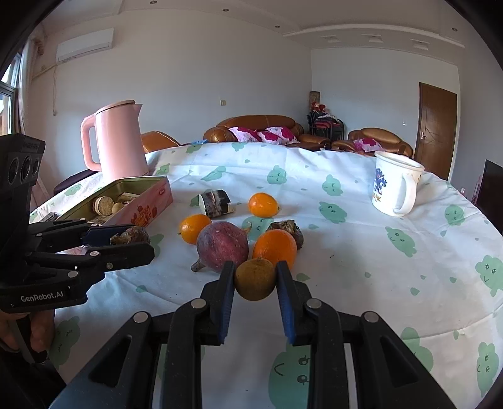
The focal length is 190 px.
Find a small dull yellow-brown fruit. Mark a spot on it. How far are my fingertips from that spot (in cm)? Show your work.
Where the fingertips would meet: at (255, 269), depth ≈ 12.9 cm
Small dull yellow-brown fruit: at (255, 278), depth ≈ 10.3 cm
Ahead = object depth − fingertip depth = 10.3 − 12.9 = -2.6 cm
Right of the fingertips ≈ 0.0 cm
Down from the fingertips ≈ -0.2 cm
Total distance = √(ahead² + right² + down²) = √((-2.6)² + 0.0² + (-0.2)²) = 2.6 cm
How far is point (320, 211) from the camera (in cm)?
28.4
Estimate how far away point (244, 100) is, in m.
2.887
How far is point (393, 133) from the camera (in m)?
2.857
